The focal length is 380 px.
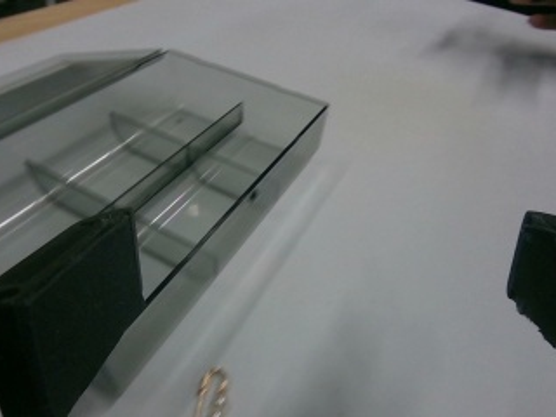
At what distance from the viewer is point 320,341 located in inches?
6.74

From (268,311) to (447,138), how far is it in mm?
216

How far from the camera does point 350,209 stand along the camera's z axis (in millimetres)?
233

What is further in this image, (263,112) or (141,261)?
(263,112)

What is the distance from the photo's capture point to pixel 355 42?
16.57 inches

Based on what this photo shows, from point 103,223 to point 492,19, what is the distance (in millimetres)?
642

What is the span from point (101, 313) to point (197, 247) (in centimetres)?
7.4

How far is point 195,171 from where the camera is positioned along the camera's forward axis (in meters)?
0.236

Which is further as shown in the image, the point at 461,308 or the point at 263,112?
the point at 263,112

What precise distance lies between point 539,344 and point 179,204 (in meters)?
0.201

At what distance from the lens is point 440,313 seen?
0.187m

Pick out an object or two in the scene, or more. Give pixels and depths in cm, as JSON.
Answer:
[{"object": "box", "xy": [138, 165], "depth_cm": 24.0}]

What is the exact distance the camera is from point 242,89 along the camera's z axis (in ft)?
0.831

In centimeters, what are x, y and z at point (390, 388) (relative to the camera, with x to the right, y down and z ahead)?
(4.8, 7.7, 16.0)

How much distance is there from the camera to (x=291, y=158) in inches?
8.19

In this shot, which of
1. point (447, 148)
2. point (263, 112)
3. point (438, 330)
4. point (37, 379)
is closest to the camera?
point (37, 379)

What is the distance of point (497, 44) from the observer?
469 millimetres

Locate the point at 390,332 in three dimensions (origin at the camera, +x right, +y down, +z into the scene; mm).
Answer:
(53, 59, 178)
